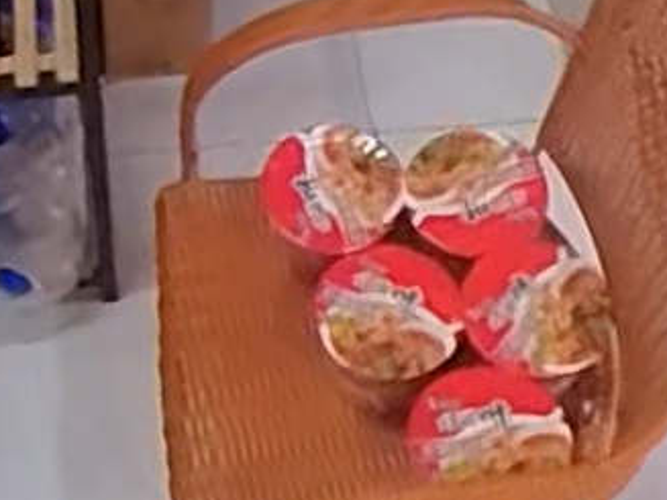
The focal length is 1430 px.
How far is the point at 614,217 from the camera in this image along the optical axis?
1249 mm

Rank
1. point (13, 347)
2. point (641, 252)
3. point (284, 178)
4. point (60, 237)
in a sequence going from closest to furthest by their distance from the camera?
point (641, 252) < point (284, 178) < point (60, 237) < point (13, 347)

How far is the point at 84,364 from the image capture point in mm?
1794

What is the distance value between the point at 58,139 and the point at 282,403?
490 millimetres

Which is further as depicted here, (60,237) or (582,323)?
(60,237)

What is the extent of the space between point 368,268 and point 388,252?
0.029 metres

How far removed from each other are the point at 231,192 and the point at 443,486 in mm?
456

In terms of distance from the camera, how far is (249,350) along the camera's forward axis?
1346mm

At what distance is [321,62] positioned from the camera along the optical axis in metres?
2.062

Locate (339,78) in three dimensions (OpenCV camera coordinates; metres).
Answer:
(0.009, -0.249, 2.075)

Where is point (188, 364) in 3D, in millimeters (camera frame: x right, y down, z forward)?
(-137, 108, 1351)

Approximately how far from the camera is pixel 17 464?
5.797ft

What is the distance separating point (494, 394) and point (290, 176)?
0.281 metres

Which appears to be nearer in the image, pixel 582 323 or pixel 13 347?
pixel 582 323

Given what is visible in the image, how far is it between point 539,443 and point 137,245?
784 mm

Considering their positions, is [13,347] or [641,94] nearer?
[641,94]

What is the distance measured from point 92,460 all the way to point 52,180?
1.223 ft

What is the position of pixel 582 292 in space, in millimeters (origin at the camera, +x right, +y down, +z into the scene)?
(219, 37, 1272)

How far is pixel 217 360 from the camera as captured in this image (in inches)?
53.14

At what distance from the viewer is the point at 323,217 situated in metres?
1.320

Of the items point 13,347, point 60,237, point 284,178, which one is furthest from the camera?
point 13,347

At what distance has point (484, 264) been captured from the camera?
1.294m

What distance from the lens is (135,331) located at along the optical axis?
181.5 cm
